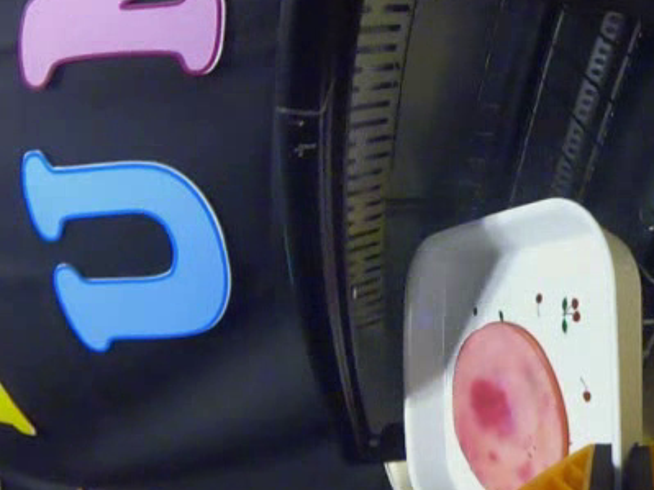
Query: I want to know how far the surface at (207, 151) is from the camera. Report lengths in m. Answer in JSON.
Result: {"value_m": 0.67}
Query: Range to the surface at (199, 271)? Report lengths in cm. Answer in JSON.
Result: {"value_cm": 76}
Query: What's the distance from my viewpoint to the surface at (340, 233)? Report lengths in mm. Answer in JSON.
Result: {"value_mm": 170}
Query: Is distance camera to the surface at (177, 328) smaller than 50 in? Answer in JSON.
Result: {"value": true}
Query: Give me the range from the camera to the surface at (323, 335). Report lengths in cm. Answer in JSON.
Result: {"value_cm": 20}
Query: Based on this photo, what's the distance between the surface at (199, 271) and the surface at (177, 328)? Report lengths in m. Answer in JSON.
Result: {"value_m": 0.12}
